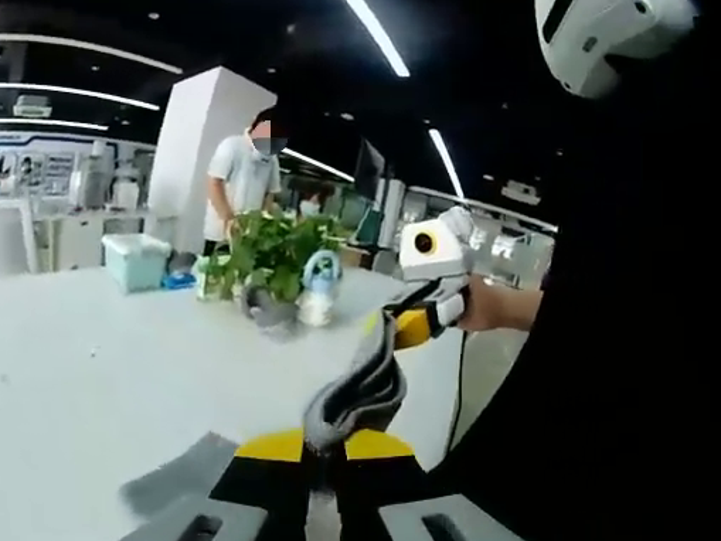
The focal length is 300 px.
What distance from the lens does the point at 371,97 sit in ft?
10.822

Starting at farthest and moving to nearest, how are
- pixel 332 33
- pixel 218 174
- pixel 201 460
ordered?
pixel 332 33 → pixel 218 174 → pixel 201 460

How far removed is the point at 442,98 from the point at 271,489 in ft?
12.086

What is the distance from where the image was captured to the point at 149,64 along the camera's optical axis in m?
2.435

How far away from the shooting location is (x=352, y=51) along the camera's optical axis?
2.433 metres

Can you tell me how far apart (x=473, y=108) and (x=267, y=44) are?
2.381m

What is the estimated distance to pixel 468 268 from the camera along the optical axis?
12.15 inches

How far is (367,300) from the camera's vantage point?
1214 mm

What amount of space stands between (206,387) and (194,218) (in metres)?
3.111

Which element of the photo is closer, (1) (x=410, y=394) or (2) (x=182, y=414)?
(2) (x=182, y=414)

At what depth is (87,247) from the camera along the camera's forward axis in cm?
174.9

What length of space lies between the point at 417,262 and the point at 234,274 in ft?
1.937

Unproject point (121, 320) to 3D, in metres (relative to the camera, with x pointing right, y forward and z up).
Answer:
(-0.547, 0.522, -0.107)

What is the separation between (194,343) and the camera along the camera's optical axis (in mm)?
549

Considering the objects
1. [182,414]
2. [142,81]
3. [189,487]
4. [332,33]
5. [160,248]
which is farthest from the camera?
[142,81]

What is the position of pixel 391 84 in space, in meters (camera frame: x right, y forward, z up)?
(0.394, 2.924, 2.109)

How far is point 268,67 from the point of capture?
9.286 ft

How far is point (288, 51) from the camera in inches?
98.95

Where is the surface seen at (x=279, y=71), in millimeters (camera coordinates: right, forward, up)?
(-896, 2933, 2408)

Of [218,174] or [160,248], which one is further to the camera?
[218,174]

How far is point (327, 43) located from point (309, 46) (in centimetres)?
20.7

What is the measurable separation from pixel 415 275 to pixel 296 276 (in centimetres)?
47.2

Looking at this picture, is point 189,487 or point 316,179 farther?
point 316,179
